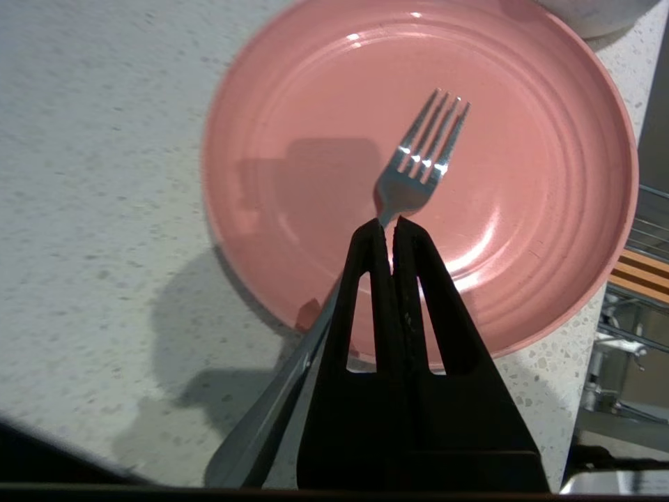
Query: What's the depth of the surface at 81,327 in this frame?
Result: Roughly 221 mm from the viewpoint.
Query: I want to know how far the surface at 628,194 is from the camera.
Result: About 200 mm.
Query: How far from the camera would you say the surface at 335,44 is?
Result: Depth: 247 mm.
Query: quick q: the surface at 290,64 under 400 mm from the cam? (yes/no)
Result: Yes.
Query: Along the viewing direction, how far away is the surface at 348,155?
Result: About 234 mm.
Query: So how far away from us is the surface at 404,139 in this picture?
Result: Depth: 233 mm.
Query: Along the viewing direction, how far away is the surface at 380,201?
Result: Depth: 227 mm.
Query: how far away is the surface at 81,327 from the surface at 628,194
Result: Around 265 mm, point to point.
